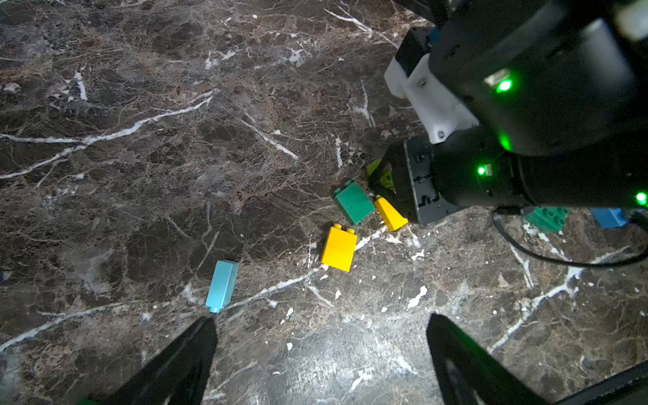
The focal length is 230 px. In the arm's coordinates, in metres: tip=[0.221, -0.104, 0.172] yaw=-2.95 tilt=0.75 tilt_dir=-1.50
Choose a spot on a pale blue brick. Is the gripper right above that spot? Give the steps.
Pale blue brick: pixel (222, 285)
Where the gripper would land: (301, 288)
Error right in the image: about -0.075 m
Error up in the image: about 0.006 m
Image right, in the arm's axes = (cos(yaw), sin(yaw)) = (cos(-2.95), sin(-2.95)) = (-0.982, -0.190)
Image up, in the arm's axes = (-sin(yaw), cos(yaw)) = (0.190, -0.982)
Move = error right * image right + error up * image up = -0.075 * (-0.982, -0.190) + 0.006 * (0.190, -0.982) = (0.075, 0.008) m
Goal = tip + move = (0.221, -0.104) + (0.075, 0.008) = (0.296, -0.096) m
Distance to move = sqrt(0.075^2 + 0.008^2) = 0.075 m
Lined up (within 0.02 m)? 0.075 >= 0.02, so no
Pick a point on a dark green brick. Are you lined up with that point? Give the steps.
Dark green brick: pixel (351, 199)
Where the gripper would land: (301, 288)
Error right in the image: about 0.056 m
Error up in the image: about 0.092 m
Image right, in the arm's axes = (cos(yaw), sin(yaw)) = (cos(-2.95), sin(-2.95)) = (-0.982, -0.190)
Image up, in the arm's axes = (-sin(yaw), cos(yaw)) = (0.190, -0.982)
Move = error right * image right + error up * image up = 0.056 * (-0.982, -0.190) + 0.092 * (0.190, -0.982) = (-0.038, -0.101) m
Goal = tip + move = (0.221, -0.104) + (-0.038, -0.101) = (0.183, -0.205) m
Distance to move = sqrt((-0.038)^2 + (-0.101)^2) = 0.108 m
Lined up (within 0.02 m)? 0.108 >= 0.02, so no
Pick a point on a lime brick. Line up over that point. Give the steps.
Lime brick: pixel (383, 175)
Where the gripper would land: (301, 288)
Error right in the image: about 0.087 m
Error up in the image: about 0.112 m
Image right, in the arm's axes = (cos(yaw), sin(yaw)) = (cos(-2.95), sin(-2.95)) = (-0.982, -0.190)
Image up, in the arm's axes = (-sin(yaw), cos(yaw)) = (0.190, -0.982)
Move = error right * image right + error up * image up = 0.087 * (-0.982, -0.190) + 0.112 * (0.190, -0.982) = (-0.064, -0.127) m
Goal = tip + move = (0.221, -0.104) + (-0.064, -0.127) = (0.157, -0.231) m
Distance to move = sqrt((-0.064)^2 + (-0.127)^2) = 0.142 m
Lined up already (within 0.02 m)? 0.142 >= 0.02, so no
